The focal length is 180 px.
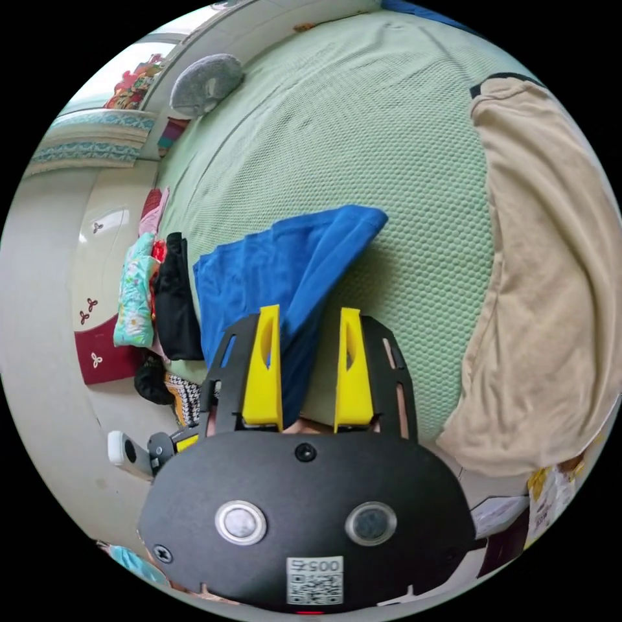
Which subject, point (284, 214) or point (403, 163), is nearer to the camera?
point (403, 163)

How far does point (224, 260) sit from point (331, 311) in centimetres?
25.4

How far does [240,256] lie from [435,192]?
0.30 meters

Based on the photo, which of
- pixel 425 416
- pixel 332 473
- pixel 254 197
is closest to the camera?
pixel 332 473

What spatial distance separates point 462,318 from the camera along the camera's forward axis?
13.3 cm

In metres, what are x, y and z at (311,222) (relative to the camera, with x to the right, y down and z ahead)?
(0.000, -0.110, 0.201)

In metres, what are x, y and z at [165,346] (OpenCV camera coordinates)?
(-0.489, 0.107, 0.484)

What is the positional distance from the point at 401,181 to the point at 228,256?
314 mm

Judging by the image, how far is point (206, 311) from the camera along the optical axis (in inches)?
14.71

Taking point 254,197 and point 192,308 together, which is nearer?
point 254,197

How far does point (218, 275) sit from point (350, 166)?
1.017 ft

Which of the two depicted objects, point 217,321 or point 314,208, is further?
point 217,321

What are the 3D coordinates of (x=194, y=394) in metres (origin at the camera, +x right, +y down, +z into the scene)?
(-0.583, 0.397, 0.735)

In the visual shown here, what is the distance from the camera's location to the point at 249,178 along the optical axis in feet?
0.90

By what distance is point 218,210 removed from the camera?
33.7 centimetres

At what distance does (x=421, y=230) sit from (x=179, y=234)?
0.61 metres

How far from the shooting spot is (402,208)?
15.0 cm

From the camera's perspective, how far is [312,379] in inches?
9.45

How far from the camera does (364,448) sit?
4.5cm

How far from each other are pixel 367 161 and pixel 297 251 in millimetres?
140

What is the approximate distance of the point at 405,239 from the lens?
154mm

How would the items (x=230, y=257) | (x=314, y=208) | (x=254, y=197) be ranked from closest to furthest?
(x=314, y=208)
(x=254, y=197)
(x=230, y=257)

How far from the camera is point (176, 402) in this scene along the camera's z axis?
0.77 metres
